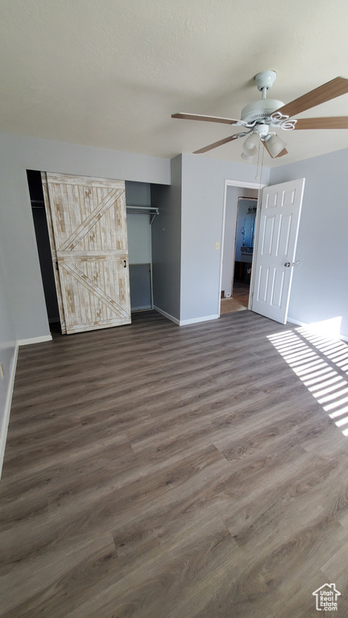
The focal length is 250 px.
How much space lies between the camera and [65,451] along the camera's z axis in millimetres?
1751

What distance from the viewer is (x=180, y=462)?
1.66m

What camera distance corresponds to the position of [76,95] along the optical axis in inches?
79.8

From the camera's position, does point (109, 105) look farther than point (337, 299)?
No

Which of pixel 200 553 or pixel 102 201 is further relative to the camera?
pixel 102 201

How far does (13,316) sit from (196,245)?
2780 mm

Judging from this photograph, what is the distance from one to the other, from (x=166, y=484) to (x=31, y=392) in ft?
5.36

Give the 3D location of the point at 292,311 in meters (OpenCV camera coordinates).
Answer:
(2.01, 0.03, 4.22)

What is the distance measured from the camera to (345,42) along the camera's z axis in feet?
4.85

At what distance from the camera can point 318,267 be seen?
3.72 metres

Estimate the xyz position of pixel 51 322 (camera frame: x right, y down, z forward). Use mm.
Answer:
(-2083, 227, 4258)

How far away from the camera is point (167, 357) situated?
3.07m

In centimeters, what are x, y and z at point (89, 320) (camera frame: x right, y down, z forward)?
(-132, 18, 391)

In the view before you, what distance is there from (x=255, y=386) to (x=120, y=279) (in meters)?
2.59

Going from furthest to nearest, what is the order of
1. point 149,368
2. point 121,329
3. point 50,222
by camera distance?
point 121,329
point 50,222
point 149,368

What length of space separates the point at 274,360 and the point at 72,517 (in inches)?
97.0

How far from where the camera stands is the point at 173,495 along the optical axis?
145 centimetres

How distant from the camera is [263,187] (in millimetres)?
4309

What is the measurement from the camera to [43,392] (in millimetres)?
2414

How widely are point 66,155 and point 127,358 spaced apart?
8.78 ft

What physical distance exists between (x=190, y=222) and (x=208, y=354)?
2000 mm

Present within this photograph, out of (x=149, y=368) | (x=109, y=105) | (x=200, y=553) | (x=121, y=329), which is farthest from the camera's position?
(x=121, y=329)
